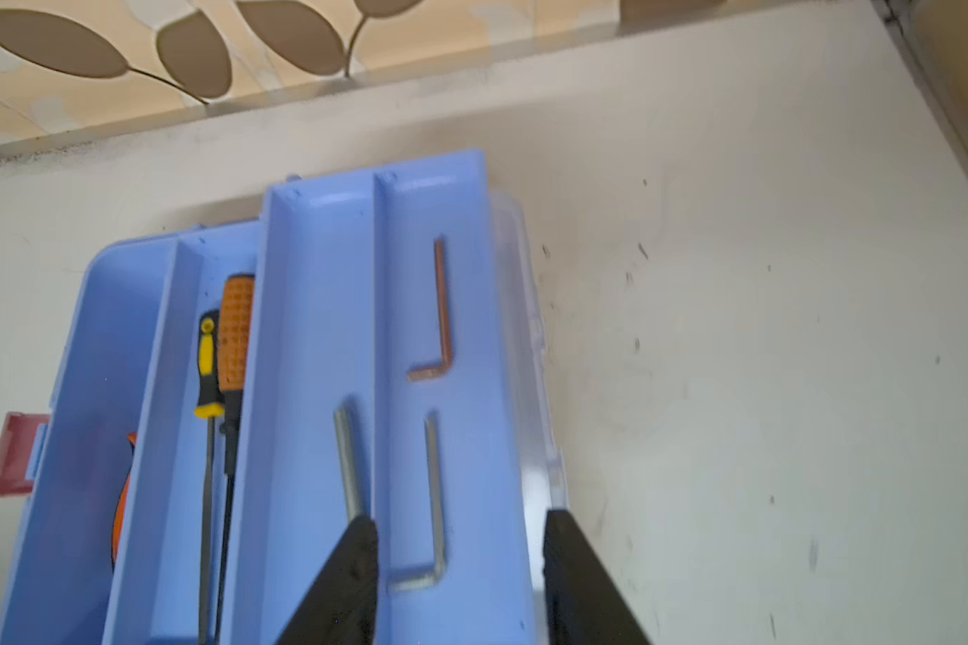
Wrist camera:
How much farther forward along the gripper's axis is the tool kit than the fingertips? Answer in centimeters.
15.1 cm
Does the end effector need a leftward or rightward shift to align with the tool kit?
left
